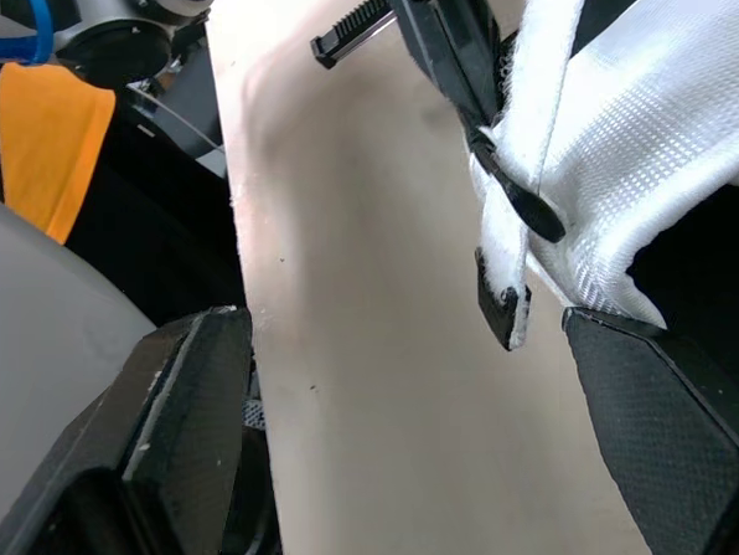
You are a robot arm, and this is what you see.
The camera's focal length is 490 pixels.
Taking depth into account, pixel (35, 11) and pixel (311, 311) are 20.7 centimeters apart.
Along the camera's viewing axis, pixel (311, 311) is 21.5 centimeters out.
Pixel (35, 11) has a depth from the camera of 23.6 centimeters.
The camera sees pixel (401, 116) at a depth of 23.9 centimeters.
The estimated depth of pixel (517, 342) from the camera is 10.4 centimeters.
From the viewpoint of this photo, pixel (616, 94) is 9.5 centimeters away.
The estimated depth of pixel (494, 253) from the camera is 10.3 centimeters.
